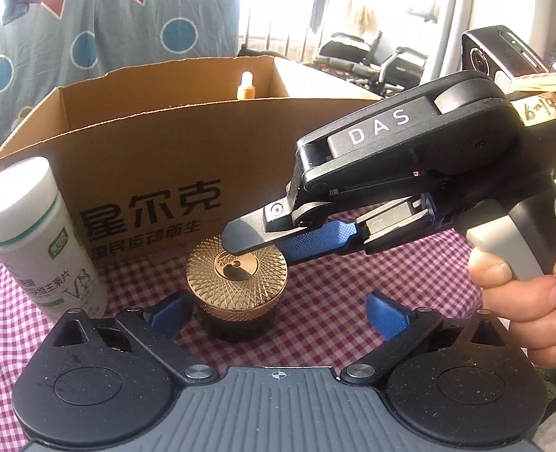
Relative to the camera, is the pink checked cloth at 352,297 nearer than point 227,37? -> yep
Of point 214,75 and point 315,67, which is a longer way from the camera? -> point 315,67
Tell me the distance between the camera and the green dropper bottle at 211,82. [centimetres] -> not in frame
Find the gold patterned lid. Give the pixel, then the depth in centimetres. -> 237,275, 12.6 cm
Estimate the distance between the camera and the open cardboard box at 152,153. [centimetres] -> 13.9 cm
